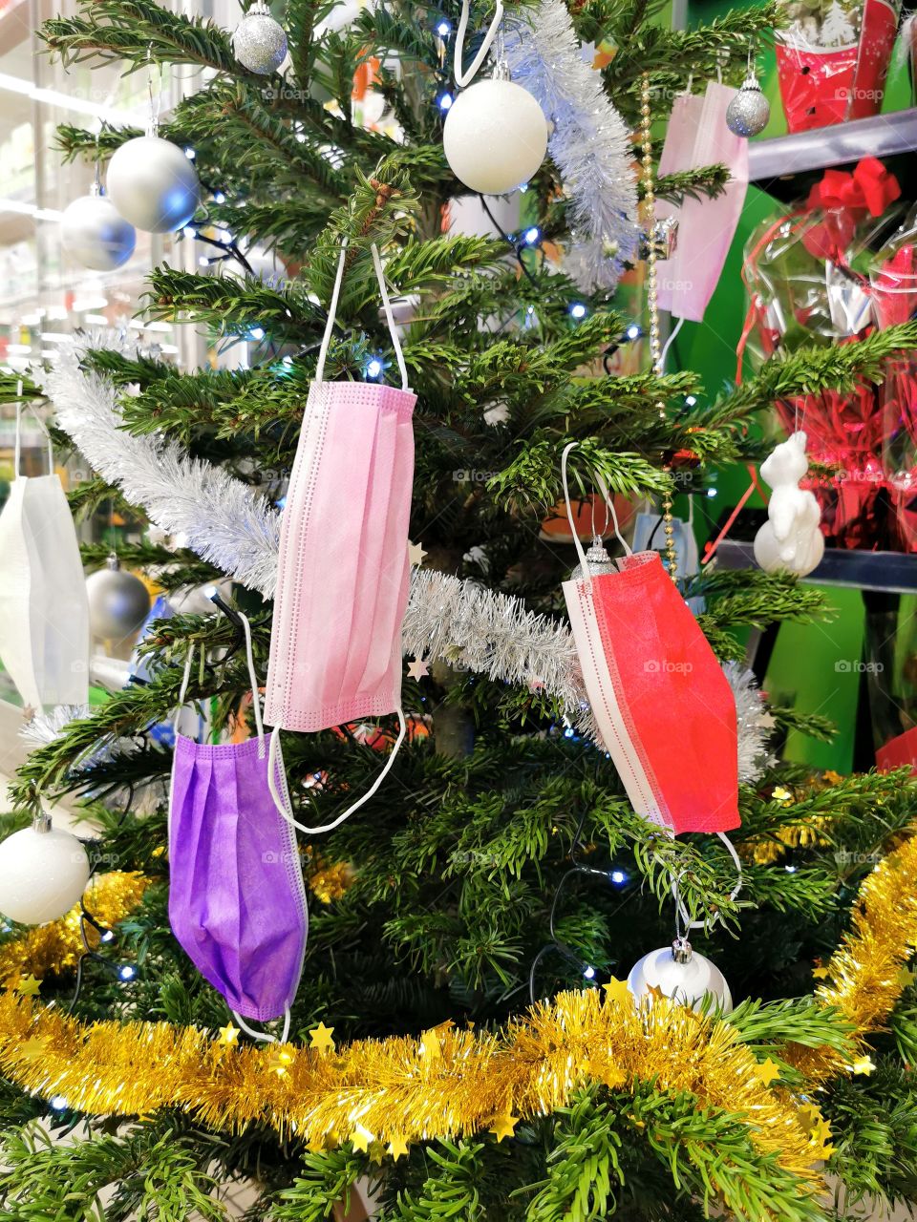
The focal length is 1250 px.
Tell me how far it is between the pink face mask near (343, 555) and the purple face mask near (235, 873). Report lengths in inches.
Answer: around 8.2 in
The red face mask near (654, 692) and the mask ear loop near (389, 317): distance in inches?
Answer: around 10.1 in
